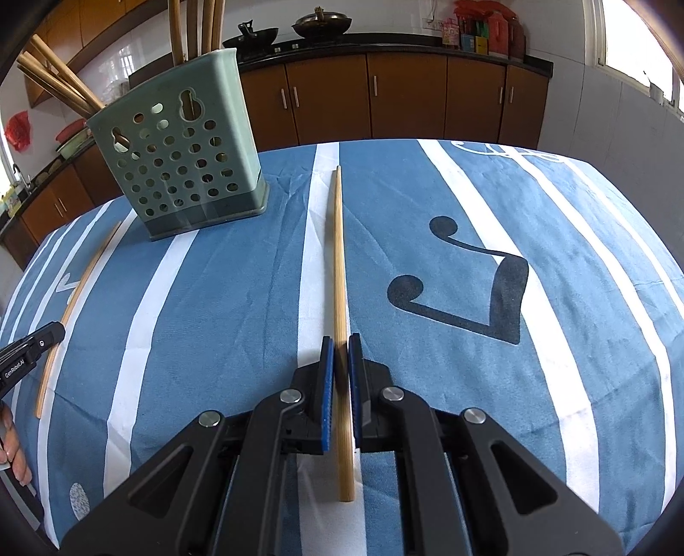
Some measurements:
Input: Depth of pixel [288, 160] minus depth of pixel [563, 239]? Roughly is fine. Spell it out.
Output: eleven centimetres
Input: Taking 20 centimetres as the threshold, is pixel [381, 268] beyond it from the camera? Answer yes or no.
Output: no
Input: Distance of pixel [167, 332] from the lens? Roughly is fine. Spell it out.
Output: fourteen centimetres
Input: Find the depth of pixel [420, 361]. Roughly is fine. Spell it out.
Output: twelve centimetres
